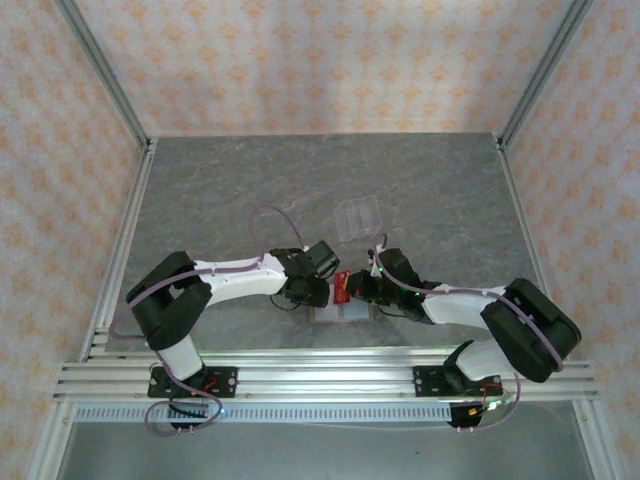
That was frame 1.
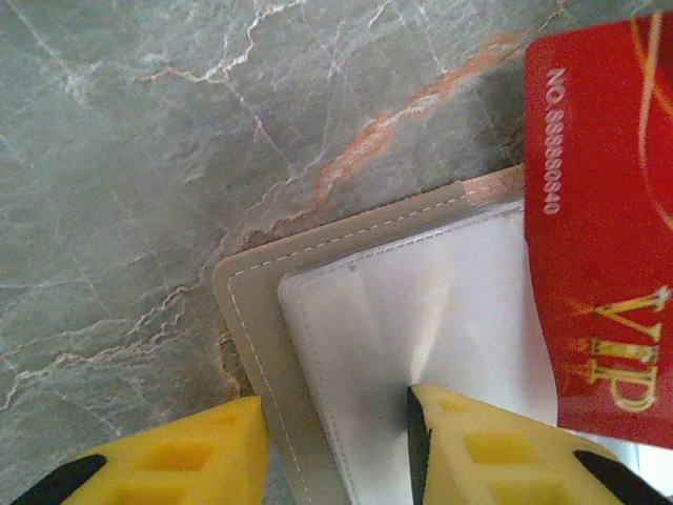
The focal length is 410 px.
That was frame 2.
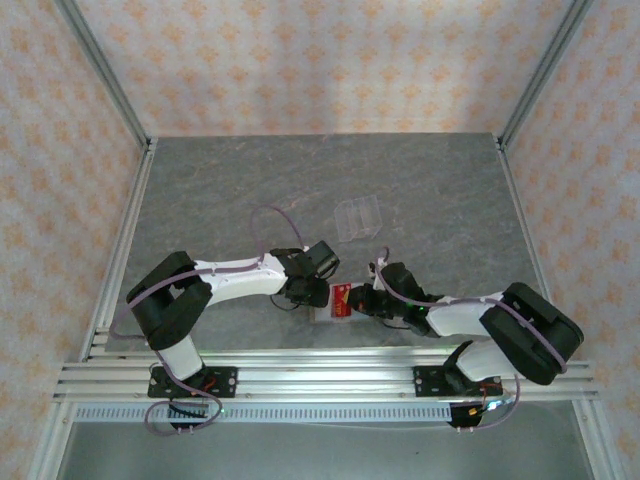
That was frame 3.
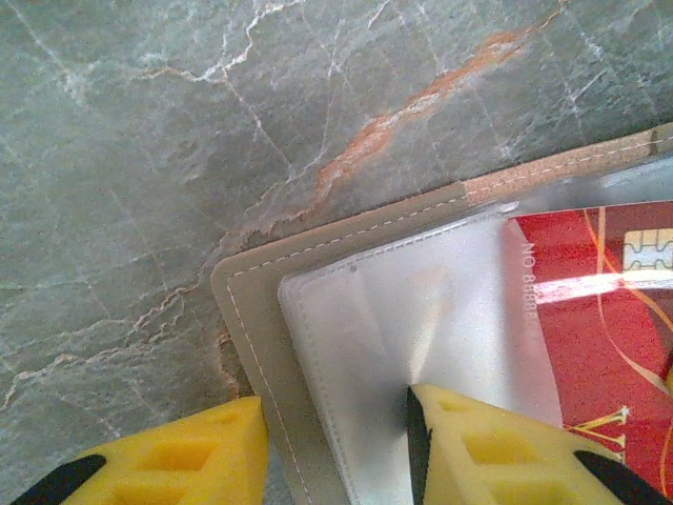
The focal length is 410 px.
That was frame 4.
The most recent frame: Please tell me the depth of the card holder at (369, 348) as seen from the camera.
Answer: approx. 3.5 inches
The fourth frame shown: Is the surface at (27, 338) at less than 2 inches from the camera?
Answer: no
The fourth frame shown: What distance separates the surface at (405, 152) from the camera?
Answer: approx. 3.5 inches
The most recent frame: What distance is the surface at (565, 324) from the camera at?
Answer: approx. 3.6 inches
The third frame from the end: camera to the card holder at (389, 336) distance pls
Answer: approx. 3.5 inches
